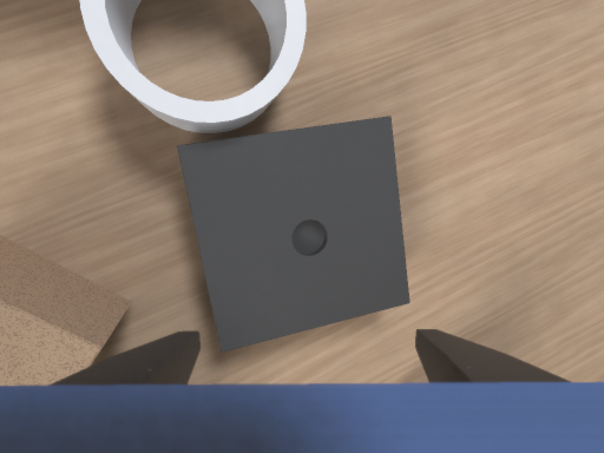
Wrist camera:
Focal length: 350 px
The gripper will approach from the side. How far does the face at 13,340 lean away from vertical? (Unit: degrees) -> 90°
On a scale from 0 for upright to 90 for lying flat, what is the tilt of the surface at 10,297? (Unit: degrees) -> 1°
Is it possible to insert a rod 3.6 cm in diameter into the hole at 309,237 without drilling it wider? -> No
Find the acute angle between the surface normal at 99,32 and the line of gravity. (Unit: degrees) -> 0°
